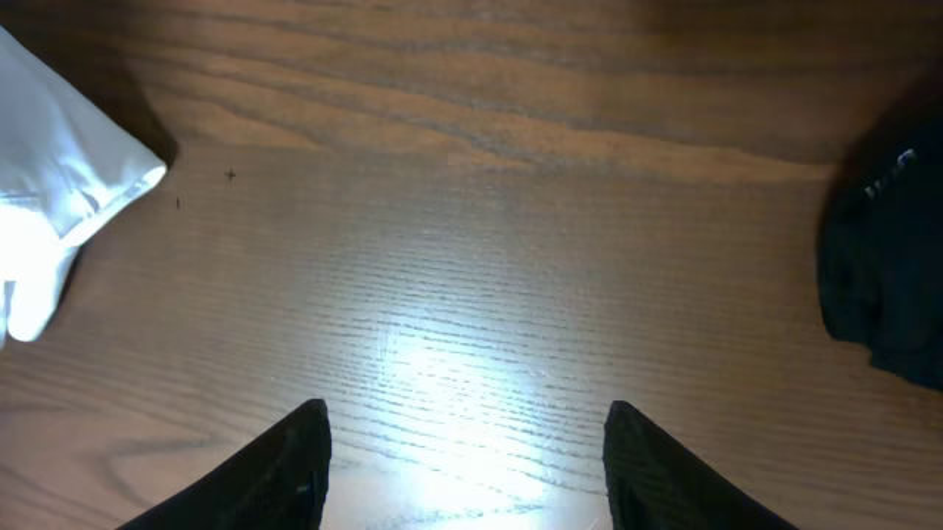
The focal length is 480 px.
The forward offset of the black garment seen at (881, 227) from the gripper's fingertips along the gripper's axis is 9.2 cm.
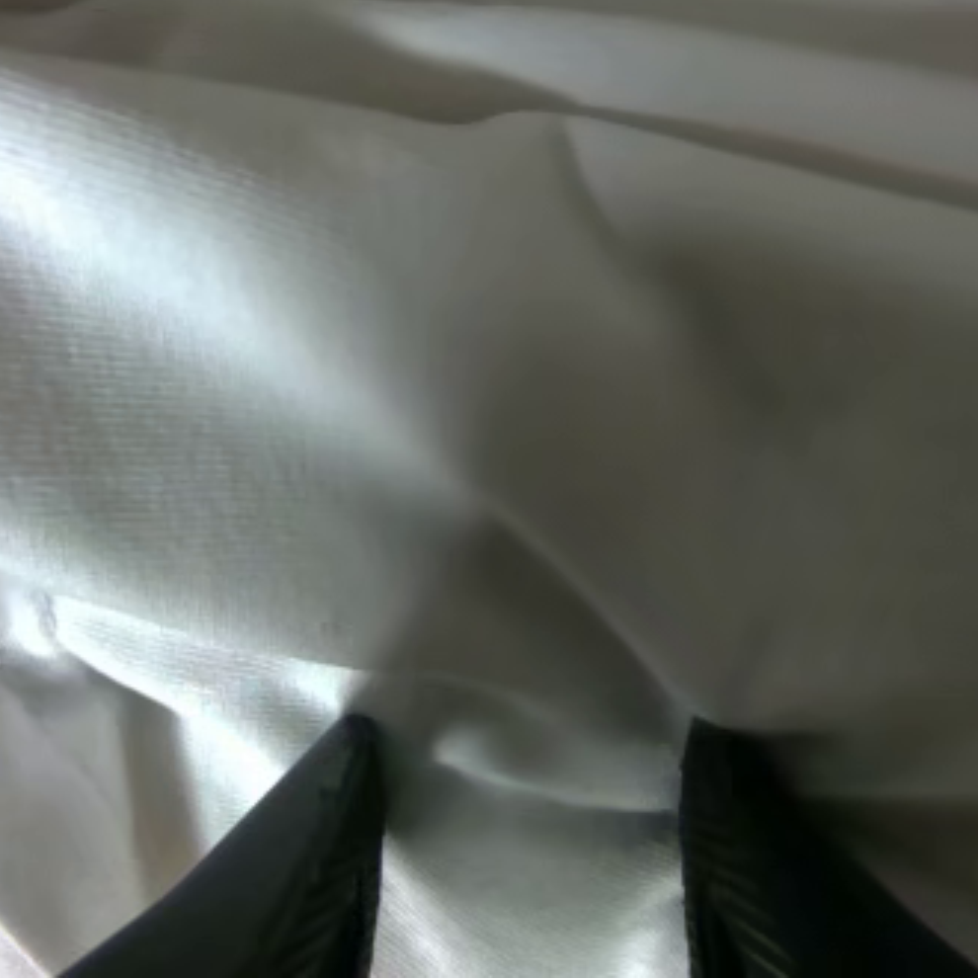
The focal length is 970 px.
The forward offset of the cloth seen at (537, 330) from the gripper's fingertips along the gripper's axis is 1.0 cm.
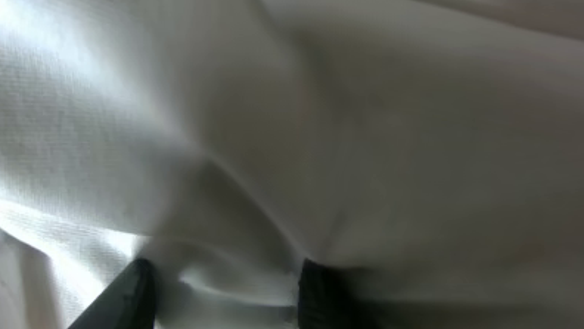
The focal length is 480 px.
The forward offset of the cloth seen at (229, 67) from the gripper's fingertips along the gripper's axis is 1.1 cm.
